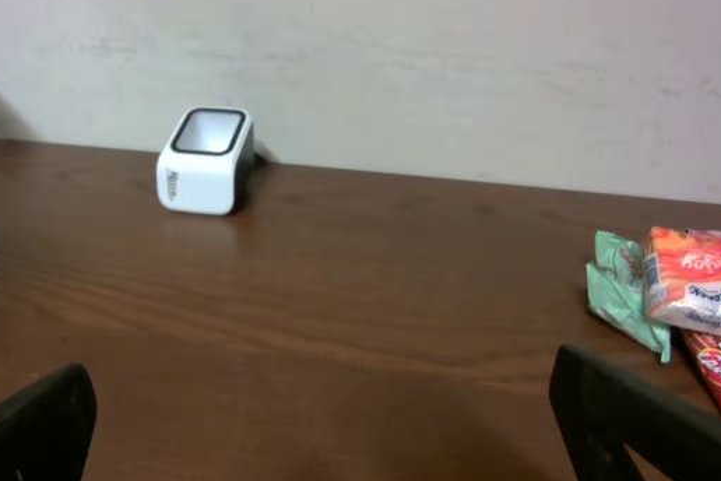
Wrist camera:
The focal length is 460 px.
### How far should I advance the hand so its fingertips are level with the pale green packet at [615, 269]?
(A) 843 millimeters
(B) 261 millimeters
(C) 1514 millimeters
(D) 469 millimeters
B

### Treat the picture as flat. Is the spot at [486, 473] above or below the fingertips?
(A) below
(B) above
A

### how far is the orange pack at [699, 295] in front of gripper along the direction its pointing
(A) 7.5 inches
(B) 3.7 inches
A

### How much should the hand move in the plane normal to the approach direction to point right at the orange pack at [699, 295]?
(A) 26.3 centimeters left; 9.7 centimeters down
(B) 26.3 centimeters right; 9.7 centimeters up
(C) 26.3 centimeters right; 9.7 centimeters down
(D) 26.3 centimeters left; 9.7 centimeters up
C

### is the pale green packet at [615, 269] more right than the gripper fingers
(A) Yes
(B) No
A

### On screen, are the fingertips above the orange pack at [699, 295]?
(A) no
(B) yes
A

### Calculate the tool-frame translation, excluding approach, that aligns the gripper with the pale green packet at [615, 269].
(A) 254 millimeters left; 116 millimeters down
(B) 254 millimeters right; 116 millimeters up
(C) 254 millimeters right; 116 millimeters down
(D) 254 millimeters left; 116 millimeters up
C

